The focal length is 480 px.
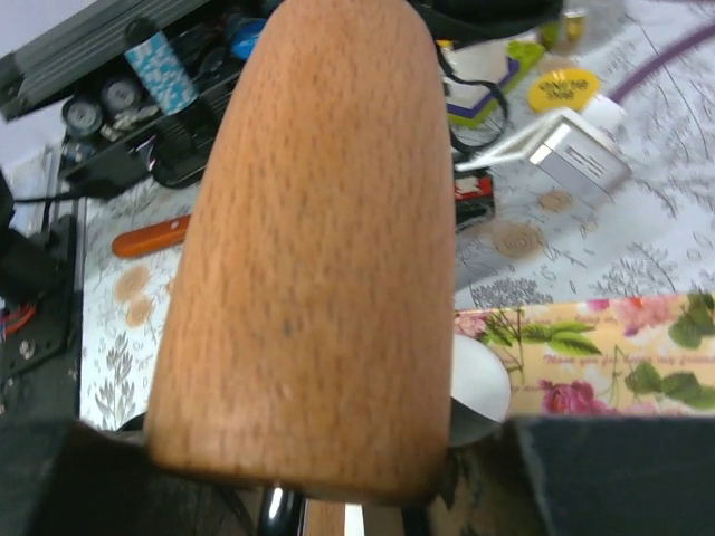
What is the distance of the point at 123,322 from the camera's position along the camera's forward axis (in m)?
0.404

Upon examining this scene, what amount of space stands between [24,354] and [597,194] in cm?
46.1

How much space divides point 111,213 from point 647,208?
19.36 inches

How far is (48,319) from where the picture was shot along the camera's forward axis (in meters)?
0.424

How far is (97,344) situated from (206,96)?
10.38 inches

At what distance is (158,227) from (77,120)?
0.557 ft

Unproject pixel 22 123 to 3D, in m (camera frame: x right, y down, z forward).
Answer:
(-0.469, -0.203, 0.636)

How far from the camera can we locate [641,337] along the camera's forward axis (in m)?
0.264

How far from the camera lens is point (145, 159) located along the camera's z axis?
0.490 meters

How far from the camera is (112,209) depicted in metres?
0.515

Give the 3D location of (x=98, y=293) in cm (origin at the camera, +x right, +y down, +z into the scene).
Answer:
(-24.6, 2.4, 43.8)

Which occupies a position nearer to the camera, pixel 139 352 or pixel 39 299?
pixel 139 352

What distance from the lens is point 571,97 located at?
37.5 centimetres

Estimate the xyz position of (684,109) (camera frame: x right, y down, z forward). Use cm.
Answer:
(21.9, -10.6, 34.4)

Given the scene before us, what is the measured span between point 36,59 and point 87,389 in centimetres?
30.9

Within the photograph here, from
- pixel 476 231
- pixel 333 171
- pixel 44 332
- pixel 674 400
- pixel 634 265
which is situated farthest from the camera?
pixel 44 332

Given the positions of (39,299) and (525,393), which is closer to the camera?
(525,393)

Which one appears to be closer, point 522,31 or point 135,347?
point 522,31

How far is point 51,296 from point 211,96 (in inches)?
10.00

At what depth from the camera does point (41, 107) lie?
476 mm

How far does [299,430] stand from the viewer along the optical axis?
0.168ft

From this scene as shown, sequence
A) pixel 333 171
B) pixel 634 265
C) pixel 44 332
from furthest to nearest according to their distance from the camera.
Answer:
1. pixel 44 332
2. pixel 634 265
3. pixel 333 171

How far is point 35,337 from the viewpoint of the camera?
0.417 metres
